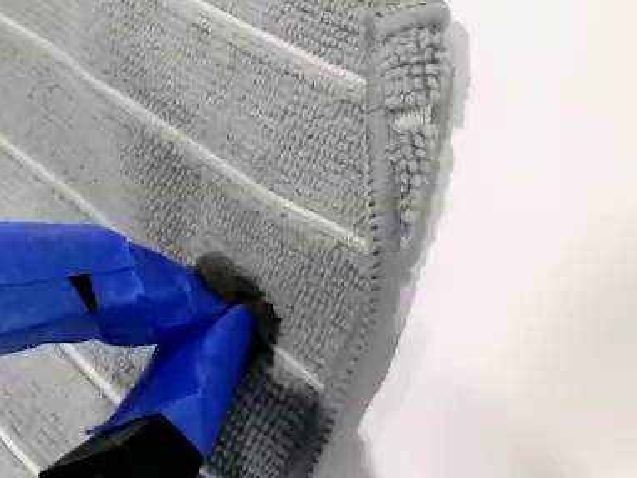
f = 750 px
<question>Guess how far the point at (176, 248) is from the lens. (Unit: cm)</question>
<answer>14.6 cm</answer>
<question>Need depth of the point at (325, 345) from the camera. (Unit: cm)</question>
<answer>12.8 cm</answer>
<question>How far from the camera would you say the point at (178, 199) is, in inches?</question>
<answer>5.8 in</answer>
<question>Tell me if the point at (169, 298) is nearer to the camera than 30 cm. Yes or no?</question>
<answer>Yes</answer>
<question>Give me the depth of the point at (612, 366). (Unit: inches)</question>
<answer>4.0 in</answer>
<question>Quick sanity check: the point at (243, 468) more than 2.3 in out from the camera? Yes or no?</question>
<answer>Yes</answer>
